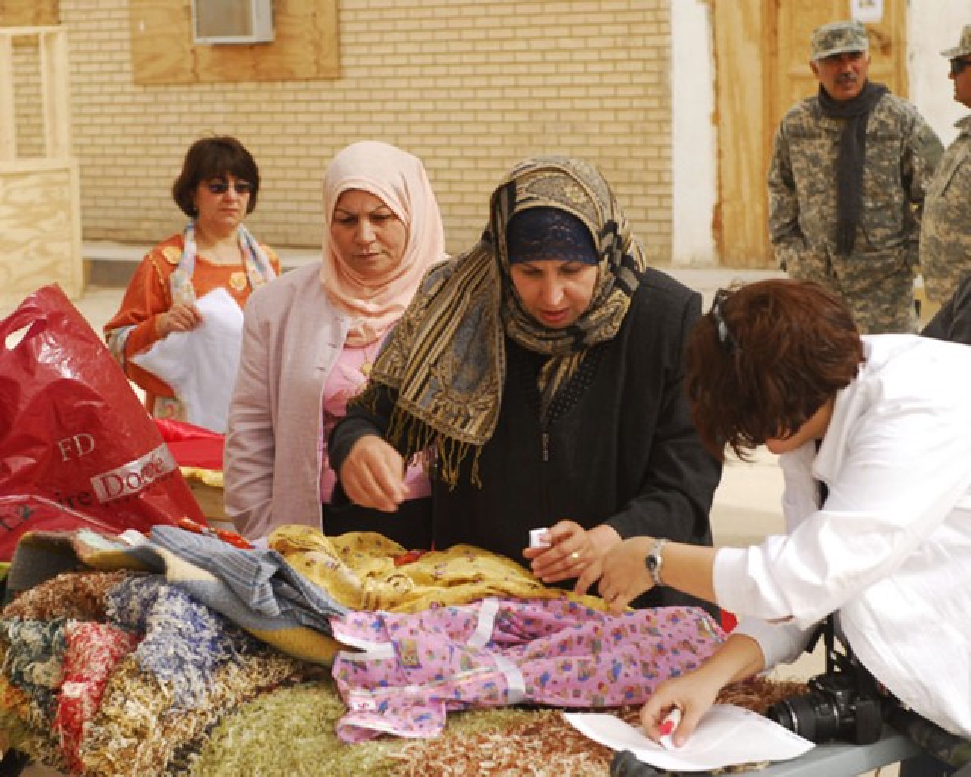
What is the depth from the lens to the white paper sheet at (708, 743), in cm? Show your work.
Opposite edges: (563, 714), (813, 748)
Actual span parallel to the image plane ≈ 37.3 cm
Apparent span = √((813 − 563)² + (748 − 714)²) = 252 px
Focal length ≈ 1720 px
Distance = focal length × actual span / apparent span = 1720 × 37.3 / 252 = 254.6 cm
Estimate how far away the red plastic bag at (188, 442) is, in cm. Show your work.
Opposite edges: (158, 429), (223, 436)
Actual span parallel to the image plane ≈ 19.7 cm
Apparent span = √((223 − 158)² + (436 − 429)²) = 65 px
Distance = focal length × actual span / apparent span = 1720 × 19.7 / 65 = 521.3 cm
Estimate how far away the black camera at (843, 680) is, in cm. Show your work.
Opposite edges: (833, 616), (770, 718)
Actual span parallel to the image plane ≈ 17.8 cm
Apparent span = √((833 − 770)² + (718 − 616)²) = 120 px
Distance = focal length × actual span / apparent span = 1720 × 17.8 / 120 = 255.1 cm
